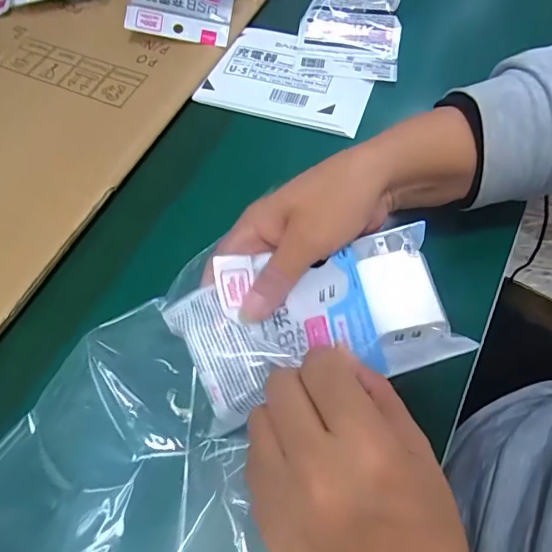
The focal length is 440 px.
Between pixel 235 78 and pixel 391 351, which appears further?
pixel 235 78

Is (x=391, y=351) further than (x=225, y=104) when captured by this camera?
No

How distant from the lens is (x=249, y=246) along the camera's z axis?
0.876 feet

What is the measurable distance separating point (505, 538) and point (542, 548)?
0.046 metres

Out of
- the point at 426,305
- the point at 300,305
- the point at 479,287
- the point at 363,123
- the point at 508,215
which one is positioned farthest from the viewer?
the point at 363,123

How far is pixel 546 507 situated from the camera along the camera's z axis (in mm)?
244

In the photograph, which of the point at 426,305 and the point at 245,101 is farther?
the point at 245,101

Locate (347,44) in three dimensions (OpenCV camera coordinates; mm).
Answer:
(71, -228, 430)

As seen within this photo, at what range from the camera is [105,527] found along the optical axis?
23.7 cm

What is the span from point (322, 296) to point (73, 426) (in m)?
0.168

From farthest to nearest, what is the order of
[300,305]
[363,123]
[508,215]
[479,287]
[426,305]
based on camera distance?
[363,123]
[479,287]
[508,215]
[300,305]
[426,305]

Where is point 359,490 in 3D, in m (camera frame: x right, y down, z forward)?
(0.030, 0.077, 0.158)

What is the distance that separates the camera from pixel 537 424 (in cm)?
30.7

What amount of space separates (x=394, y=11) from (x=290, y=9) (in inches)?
4.91

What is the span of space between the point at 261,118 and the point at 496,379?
37.8cm

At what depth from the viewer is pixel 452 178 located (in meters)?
0.272

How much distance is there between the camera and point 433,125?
26.5 centimetres

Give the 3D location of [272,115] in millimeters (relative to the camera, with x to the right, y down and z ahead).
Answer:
(-3, -147, 399)

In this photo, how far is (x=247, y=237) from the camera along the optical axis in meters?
0.264

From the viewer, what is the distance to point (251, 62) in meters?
0.429

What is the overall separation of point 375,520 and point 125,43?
0.465 meters

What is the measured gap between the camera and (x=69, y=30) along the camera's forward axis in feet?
1.501

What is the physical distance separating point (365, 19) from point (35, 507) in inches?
18.90
